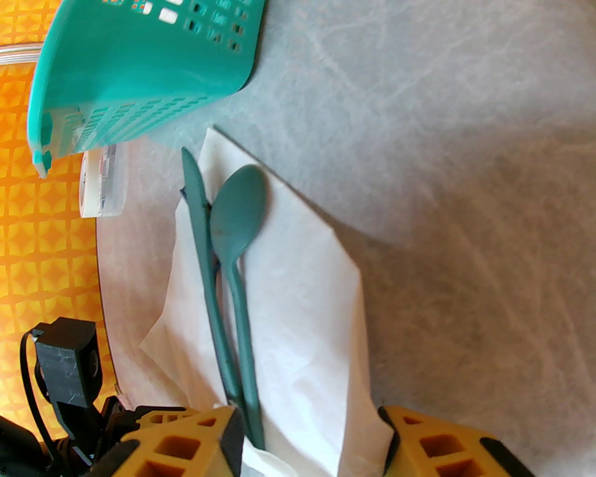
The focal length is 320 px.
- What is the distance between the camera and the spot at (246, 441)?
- 0.158 meters, roughly.
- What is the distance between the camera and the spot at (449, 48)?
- 0.075 meters, roughly.
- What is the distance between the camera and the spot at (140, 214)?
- 0.267 meters, roughly.
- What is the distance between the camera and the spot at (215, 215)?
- 0.146 meters, roughly.
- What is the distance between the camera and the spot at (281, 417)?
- 0.141 meters, roughly.
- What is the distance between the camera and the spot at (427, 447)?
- 0.068 meters, roughly.
